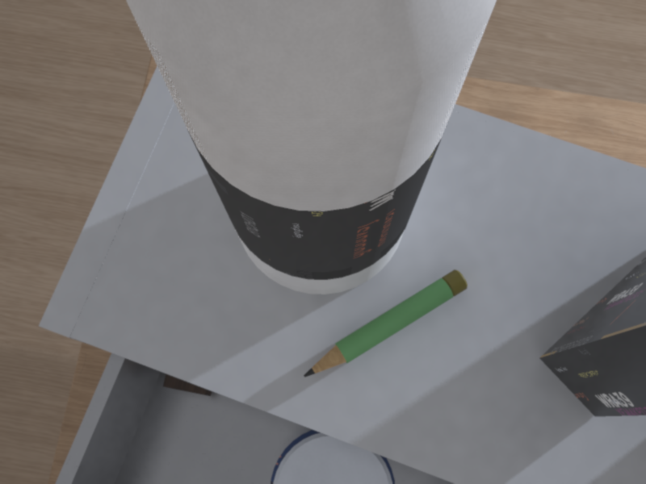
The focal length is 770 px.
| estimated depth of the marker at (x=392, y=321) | 37.0 cm |
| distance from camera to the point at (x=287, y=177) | 20.4 cm |
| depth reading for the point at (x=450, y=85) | 18.0 cm |
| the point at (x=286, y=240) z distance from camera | 27.8 cm |
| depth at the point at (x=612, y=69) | 198.3 cm |
